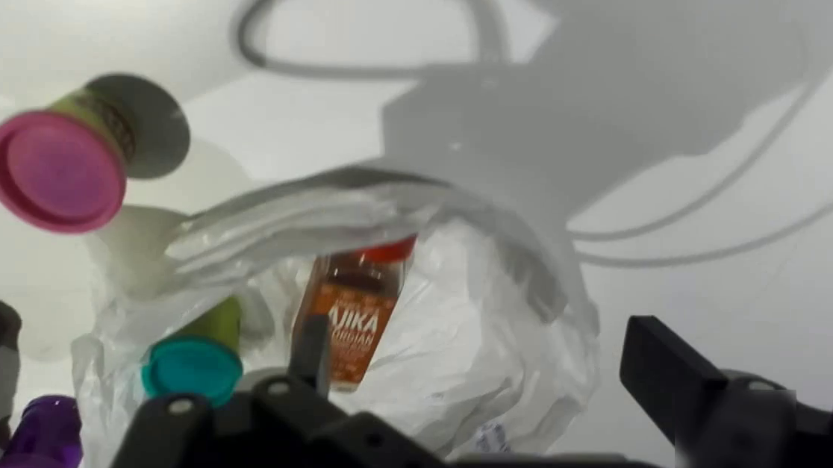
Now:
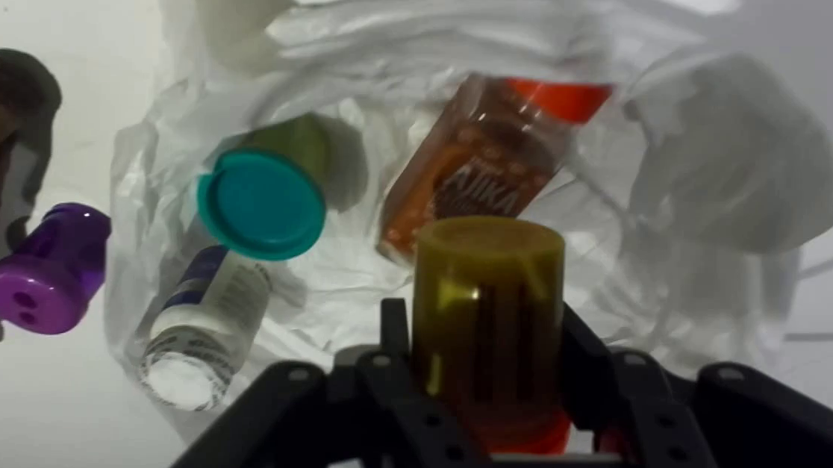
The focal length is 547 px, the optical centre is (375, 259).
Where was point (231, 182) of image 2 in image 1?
[165, 365]
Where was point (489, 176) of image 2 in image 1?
[352, 310]
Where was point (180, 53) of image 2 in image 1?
[107, 270]
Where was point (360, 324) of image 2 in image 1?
hidden
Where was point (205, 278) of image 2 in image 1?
hidden
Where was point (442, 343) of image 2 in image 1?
moved
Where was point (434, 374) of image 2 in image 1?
moved
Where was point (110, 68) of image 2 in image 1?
[55, 293]
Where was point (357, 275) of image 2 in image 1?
hidden
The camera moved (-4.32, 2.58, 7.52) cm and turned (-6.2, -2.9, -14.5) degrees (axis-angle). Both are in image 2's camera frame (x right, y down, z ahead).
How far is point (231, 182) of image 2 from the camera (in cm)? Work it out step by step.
Same point in image 1: (165, 365)
Lens distortion: small
Without the rotation = (165, 365) rotated by (6.2, 2.9, 14.5) degrees = (186, 253)
Shift in y = 253 − 182 = 71 px
Pixels from centre = 253 − 259 = -6 px
Depth = (focal length × move down − pixels from centre × move ahead) / shift = (547 × 2.58 − (-6) × 7.52) / 71 = (1411.26 − (-45.12)) / 71 = 1456.38 / 71 = 20.5 cm
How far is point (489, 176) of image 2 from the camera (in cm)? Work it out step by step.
Same point in image 1: (352, 310)
Lens distortion: small
Without the rotation = (352, 310) rotated by (6.2, 2.9, 14.5) degrees = (375, 247)
Shift in x = 375 − 489 = -114 px
Pixels from centre = 375 − 375 = 0 px
Depth = (focal length × move right − pixels from centre × move ahead) / shift = (547 × (-4.32) − 0 × 7.52) / (-114) = (-2363.04 − 0) / (-114) = -2363.04 / (-114) = 20.7 cm
